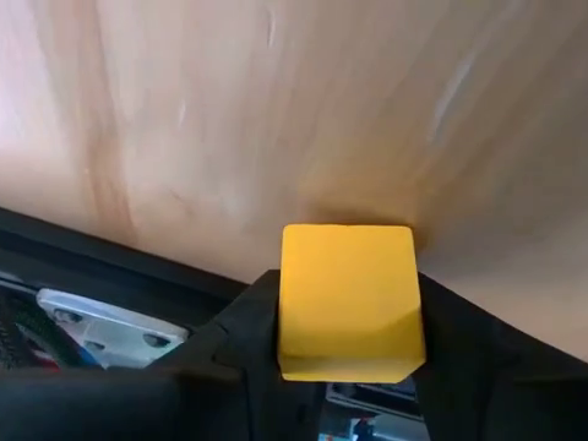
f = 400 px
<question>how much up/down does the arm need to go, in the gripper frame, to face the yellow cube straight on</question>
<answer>Up by 1.5 cm</answer>
